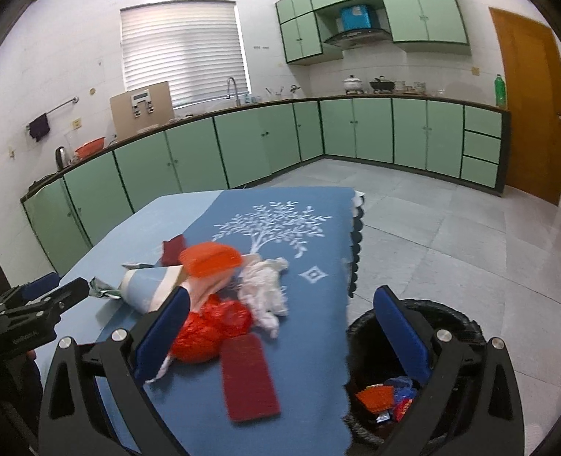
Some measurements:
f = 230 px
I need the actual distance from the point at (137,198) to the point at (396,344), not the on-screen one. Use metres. 1.808 metres.
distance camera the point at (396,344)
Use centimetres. 7.7 centimetres.
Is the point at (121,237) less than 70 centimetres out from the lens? Yes.
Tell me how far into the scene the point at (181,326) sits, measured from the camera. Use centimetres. 9.4 centimetres.
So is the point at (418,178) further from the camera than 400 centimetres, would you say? No.
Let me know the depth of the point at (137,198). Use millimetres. 1450 millimetres.
